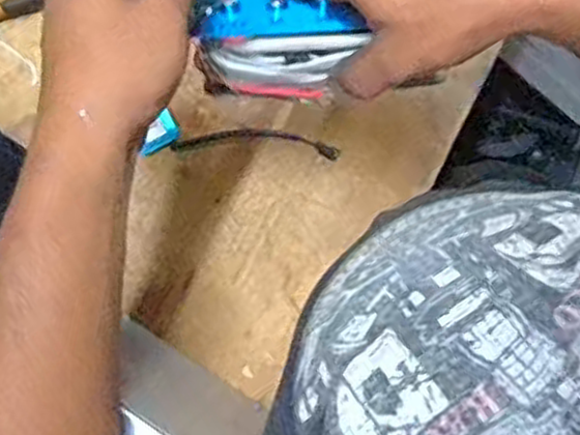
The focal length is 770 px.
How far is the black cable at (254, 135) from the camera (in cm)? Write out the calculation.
Edge pixels: (172, 143), (339, 153)
Real size ~ 12.9 cm
Size in pixels = sqrt((339 - 172)**2 + (153 - 143)**2) = 167 px
Distance from the camera = focal length * real size / size in pixels = 770 * 12.9 / 167 = 59.5 cm
